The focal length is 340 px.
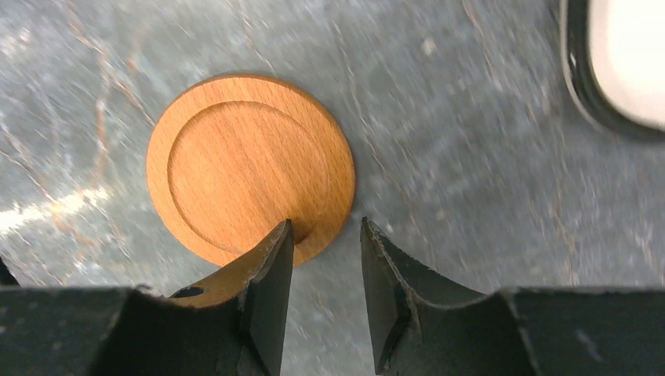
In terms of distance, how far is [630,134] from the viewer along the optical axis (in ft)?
0.414

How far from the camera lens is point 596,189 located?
5.90 inches

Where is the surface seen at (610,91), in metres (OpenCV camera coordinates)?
(0.108, -0.038, 0.130)

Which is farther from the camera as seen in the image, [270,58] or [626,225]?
[626,225]

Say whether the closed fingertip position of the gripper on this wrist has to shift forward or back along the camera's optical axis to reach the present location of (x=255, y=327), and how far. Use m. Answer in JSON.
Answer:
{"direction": "back", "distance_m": 0.080}

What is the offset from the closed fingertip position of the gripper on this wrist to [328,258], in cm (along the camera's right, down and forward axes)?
(0.0, 1.7, 1.6)

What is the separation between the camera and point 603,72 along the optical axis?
129 millimetres

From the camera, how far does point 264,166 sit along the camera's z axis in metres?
0.144

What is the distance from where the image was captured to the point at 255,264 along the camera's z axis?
0.094 meters

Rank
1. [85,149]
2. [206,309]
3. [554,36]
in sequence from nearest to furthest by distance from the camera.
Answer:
[206,309] → [554,36] → [85,149]

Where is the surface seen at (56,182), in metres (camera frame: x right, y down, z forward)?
(-0.127, -0.003, 0.156)

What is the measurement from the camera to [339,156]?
141 millimetres

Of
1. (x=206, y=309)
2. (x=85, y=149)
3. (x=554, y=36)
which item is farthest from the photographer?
(x=85, y=149)

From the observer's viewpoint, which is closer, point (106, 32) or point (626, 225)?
point (106, 32)

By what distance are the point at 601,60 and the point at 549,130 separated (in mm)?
30

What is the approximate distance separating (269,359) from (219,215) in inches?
3.19

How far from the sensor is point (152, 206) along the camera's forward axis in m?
0.159

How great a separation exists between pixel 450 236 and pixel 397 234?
0.025 m

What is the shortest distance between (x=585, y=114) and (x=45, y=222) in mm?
241

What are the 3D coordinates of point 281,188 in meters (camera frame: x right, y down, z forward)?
(-0.022, 0.000, 0.147)

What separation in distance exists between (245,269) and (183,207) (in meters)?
0.076

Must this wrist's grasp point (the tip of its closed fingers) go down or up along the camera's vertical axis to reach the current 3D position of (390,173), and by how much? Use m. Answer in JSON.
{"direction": "up", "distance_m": 0.024}

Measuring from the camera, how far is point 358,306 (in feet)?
0.574

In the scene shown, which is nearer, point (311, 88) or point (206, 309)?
point (206, 309)

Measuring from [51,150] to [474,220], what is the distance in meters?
0.194

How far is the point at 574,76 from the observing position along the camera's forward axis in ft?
0.393

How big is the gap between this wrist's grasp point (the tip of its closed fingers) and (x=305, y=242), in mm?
14
